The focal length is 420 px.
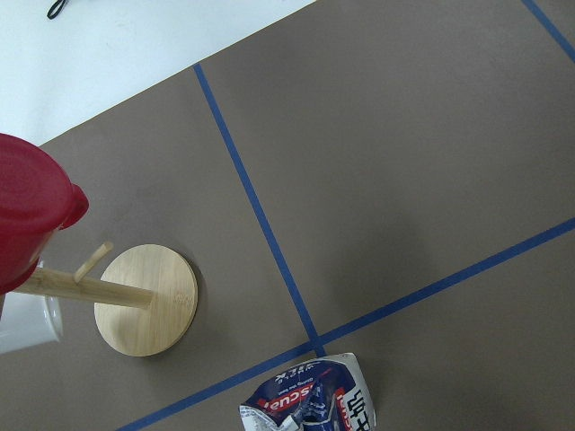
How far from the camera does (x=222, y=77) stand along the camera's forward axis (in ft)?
1.829

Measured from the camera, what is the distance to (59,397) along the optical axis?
0.485m

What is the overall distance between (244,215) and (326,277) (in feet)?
0.402

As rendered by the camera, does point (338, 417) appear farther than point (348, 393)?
No

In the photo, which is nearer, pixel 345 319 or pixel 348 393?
pixel 348 393

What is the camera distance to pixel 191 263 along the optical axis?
19.50 inches

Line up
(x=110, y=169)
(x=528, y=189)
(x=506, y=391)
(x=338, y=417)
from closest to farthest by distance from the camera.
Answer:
(x=338, y=417) → (x=506, y=391) → (x=528, y=189) → (x=110, y=169)

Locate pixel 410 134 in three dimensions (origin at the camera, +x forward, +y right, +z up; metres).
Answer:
(0.483, 0.141, 0.097)

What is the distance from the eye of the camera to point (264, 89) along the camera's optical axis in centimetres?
53.9

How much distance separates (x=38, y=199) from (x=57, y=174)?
2.5 cm

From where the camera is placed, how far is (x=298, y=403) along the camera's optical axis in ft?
0.879

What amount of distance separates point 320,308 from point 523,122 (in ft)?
0.994

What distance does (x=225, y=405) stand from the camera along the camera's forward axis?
1.460ft

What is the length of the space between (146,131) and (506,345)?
0.491m

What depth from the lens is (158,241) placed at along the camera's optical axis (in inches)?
20.16

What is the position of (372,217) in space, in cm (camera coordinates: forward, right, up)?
(46.6, 9.4, 0.0)

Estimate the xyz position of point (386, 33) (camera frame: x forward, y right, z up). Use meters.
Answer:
(0.525, 0.124, 0.232)

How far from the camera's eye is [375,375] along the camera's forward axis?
1.386 ft

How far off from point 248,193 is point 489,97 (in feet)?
0.980

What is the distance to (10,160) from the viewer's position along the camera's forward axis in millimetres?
230

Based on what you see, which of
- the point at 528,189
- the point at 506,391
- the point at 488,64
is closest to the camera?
the point at 506,391

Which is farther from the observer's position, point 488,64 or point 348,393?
point 488,64

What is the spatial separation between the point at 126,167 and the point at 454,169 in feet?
1.334
